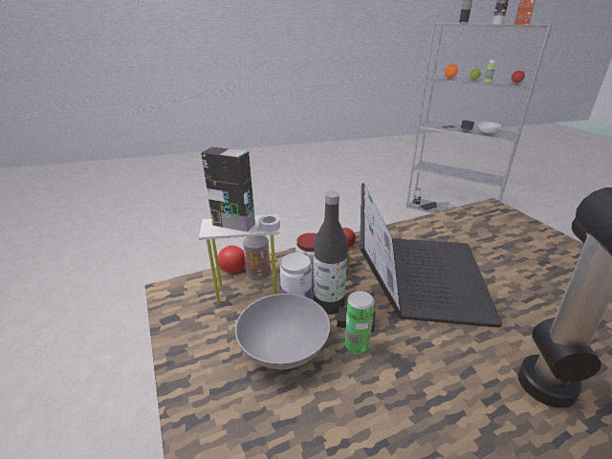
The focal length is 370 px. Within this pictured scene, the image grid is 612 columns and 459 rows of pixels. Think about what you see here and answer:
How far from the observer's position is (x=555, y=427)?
653 mm

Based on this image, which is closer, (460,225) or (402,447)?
(402,447)

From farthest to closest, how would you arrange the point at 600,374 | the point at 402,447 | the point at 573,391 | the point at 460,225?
the point at 460,225 → the point at 600,374 → the point at 573,391 → the point at 402,447

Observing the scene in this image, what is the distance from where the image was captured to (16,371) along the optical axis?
158.5cm

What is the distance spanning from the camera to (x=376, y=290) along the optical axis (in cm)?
97.2

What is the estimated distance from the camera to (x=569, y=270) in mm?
1038

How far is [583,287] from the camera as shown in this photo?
58.1 centimetres

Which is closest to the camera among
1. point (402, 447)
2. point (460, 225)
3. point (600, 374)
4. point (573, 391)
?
point (402, 447)

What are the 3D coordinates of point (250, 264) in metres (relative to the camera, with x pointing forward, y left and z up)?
(0.987, 0.148, -0.092)

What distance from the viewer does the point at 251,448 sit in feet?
2.056

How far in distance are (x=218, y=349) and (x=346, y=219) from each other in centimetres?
196.3

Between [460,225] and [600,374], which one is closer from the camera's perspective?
[600,374]

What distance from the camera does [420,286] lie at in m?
0.965

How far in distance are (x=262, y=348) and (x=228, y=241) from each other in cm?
170.4

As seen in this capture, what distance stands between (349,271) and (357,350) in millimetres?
292

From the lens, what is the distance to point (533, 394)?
697 mm

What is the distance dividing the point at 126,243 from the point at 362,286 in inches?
77.19

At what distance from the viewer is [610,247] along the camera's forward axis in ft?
1.687

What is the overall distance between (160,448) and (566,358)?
4.219 ft

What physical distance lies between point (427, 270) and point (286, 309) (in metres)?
0.416

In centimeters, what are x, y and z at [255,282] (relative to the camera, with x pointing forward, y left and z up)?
(100.2, 13.5, -14.2)

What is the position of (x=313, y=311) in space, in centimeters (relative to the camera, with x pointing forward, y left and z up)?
(84.2, -1.6, -18.4)

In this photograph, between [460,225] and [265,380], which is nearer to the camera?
[265,380]
